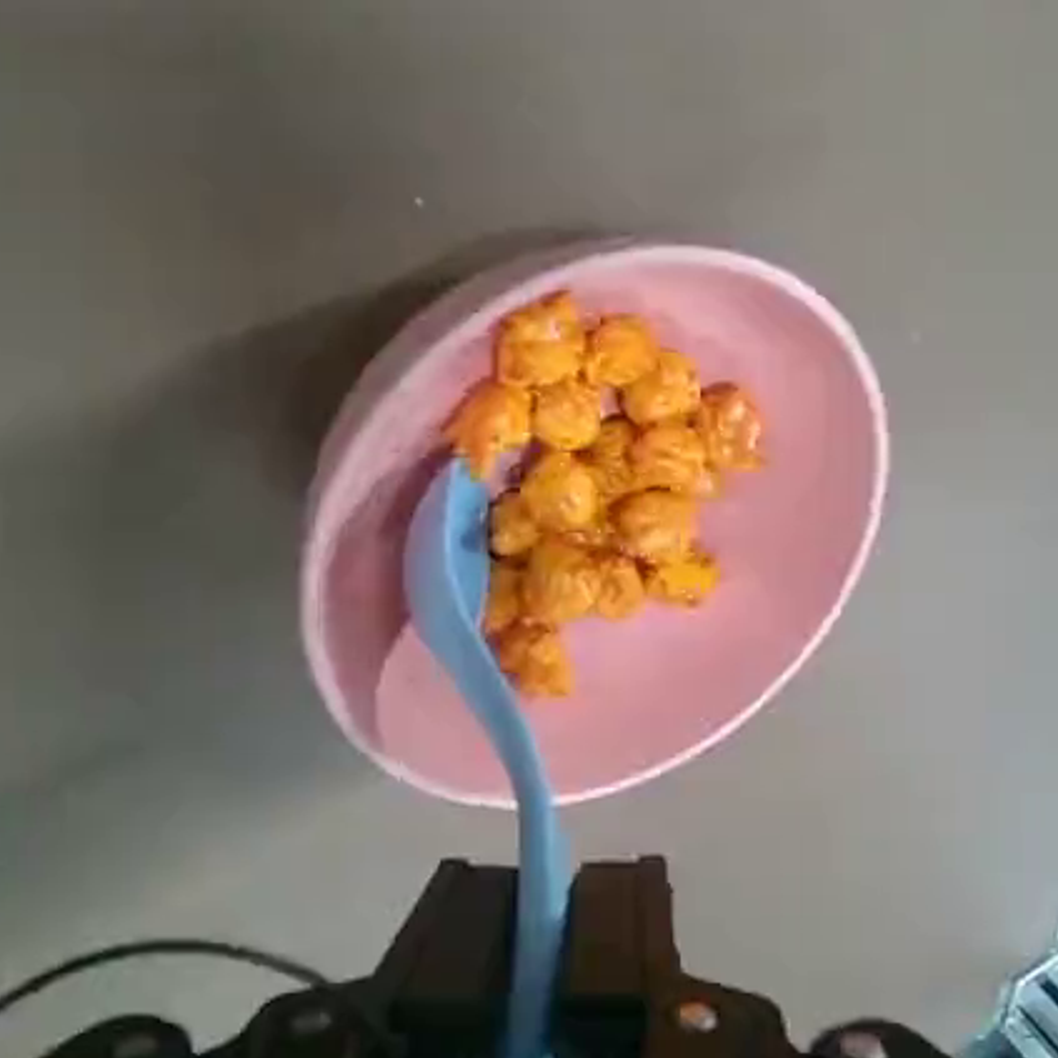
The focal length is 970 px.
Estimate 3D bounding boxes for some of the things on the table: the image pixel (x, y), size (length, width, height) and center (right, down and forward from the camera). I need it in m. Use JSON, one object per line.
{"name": "pink bowl", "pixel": [661, 686], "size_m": [0.131, 0.129, 0.059], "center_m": [0.009, -0.006, 0.226]}

